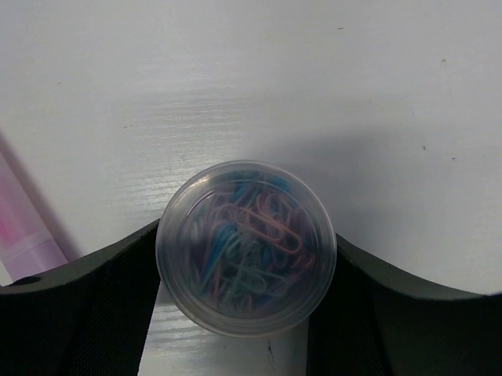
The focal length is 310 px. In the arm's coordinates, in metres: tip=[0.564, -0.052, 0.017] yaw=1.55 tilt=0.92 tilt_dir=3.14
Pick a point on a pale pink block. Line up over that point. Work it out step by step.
Pale pink block: at (25, 227)
Spot straight below the gripper: (237, 226)
Gap right in the picture ≈ -0.098 m
Gap up in the picture ≈ -0.002 m
Picture right, in the arm's axes = (cos(yaw), sin(yaw)) = (cos(1.55), sin(1.55)) = (0.021, 1.000)
Picture up, in the arm's axes = (-sin(yaw), cos(yaw)) = (-1.000, 0.021)
Move = gap right · picture right + gap up · picture up = -0.098 · (0.021, 1.000) + (-0.002) · (-1.000, 0.021) = (0.000, -0.098) m
Goal = tip + move = (0.564, -0.052) + (0.000, -0.098) = (0.564, -0.150) m
Length of the move = √(0.000² + (-0.098)²) = 0.098 m
Lined up before the move (within 0.02 m)? 0.098 ≥ 0.02, so no
